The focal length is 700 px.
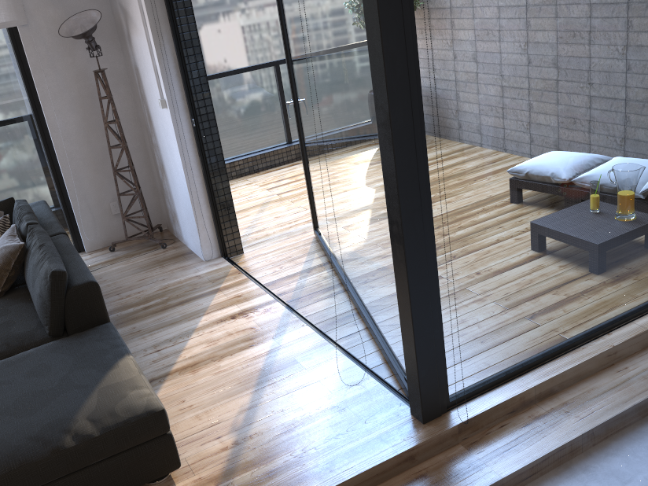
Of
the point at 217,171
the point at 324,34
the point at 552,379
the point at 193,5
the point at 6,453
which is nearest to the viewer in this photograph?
the point at 6,453

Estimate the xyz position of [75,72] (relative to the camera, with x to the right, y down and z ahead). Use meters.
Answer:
(-1.88, -1.29, 5.32)

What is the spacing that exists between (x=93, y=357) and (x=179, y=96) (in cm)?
215

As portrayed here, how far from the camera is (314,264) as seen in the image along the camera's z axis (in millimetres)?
4895

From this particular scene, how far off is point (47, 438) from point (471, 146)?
79.6 inches

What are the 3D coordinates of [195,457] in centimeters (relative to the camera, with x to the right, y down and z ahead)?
(-56, 94, 304)

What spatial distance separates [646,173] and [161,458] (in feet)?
8.43

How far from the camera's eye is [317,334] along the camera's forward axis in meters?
3.89

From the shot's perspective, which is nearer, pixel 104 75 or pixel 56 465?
pixel 56 465

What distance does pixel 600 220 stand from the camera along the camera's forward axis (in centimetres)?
327

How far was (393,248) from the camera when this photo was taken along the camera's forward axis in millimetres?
2789

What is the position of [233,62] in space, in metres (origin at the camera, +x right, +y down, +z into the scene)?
(-5.36, -10.74, 41.75)

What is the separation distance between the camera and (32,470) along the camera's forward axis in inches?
103

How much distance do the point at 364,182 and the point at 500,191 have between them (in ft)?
2.17

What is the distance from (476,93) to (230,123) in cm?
476

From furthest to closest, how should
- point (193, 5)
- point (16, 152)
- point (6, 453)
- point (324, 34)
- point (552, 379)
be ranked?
1. point (193, 5)
2. point (16, 152)
3. point (324, 34)
4. point (552, 379)
5. point (6, 453)

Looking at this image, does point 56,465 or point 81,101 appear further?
point 81,101

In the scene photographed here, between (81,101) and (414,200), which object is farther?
(81,101)

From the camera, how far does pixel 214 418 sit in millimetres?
3288

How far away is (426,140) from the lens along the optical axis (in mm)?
2673

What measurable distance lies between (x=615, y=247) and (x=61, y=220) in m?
4.19

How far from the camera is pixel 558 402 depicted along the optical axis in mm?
3188

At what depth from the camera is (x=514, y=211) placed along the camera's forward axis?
299 cm
